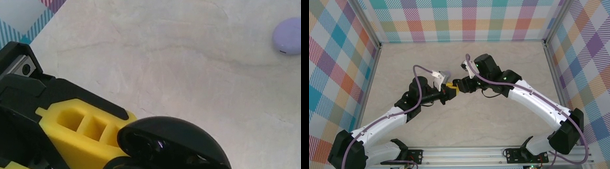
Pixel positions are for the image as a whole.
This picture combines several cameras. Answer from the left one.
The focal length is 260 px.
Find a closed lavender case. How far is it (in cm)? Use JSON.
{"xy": [293, 35], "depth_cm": 32.6}
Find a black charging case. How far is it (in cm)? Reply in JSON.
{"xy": [170, 151], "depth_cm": 9.9}
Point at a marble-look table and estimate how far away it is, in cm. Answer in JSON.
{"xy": [266, 125], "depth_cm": 32.2}
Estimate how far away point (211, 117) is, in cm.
35.4
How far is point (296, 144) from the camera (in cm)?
30.2
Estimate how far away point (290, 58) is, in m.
0.336
